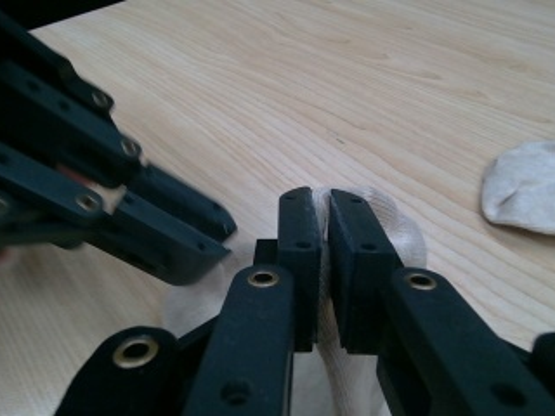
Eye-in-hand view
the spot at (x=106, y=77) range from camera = 31 cm
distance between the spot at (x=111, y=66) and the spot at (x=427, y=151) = 27 cm
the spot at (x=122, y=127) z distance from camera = 27 cm
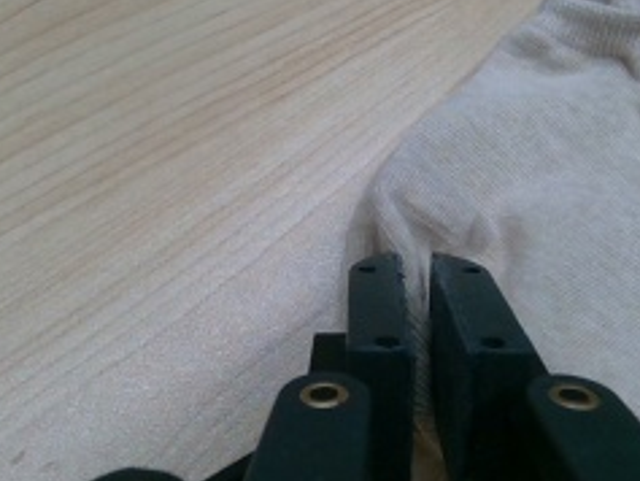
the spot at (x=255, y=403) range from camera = 13 cm
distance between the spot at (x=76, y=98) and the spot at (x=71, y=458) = 10 cm
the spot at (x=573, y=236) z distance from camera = 13 cm
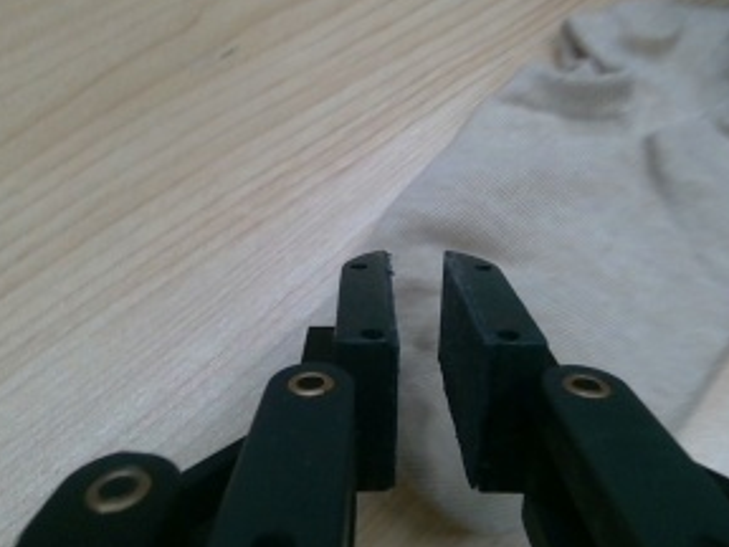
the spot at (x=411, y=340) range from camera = 11 cm
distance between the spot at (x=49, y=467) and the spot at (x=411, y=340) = 8 cm
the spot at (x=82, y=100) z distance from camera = 17 cm
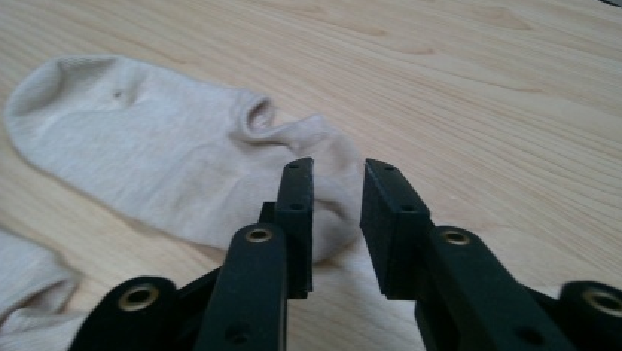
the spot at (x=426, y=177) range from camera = 15 cm
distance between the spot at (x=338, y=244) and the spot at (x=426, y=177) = 5 cm
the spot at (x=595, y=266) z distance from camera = 13 cm
